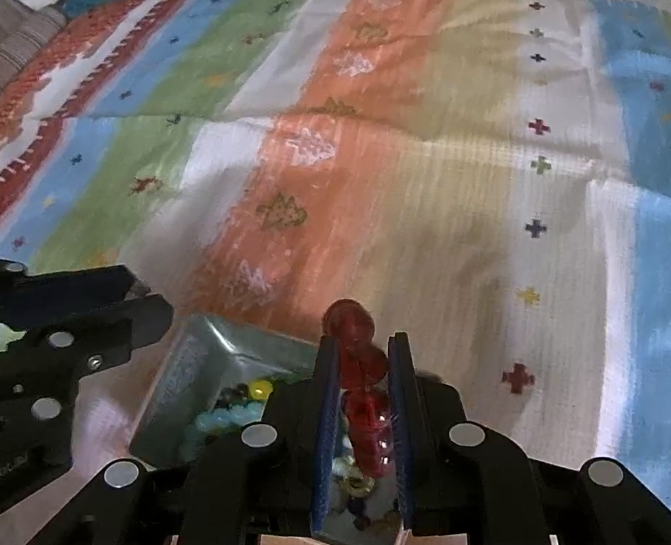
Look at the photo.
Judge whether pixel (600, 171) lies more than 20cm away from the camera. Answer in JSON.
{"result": true}
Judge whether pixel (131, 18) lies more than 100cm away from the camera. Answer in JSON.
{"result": false}
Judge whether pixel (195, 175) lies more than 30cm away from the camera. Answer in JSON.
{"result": true}
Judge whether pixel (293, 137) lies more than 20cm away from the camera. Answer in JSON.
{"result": true}
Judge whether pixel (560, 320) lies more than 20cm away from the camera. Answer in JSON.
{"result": true}
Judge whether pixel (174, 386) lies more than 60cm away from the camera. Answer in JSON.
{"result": false}
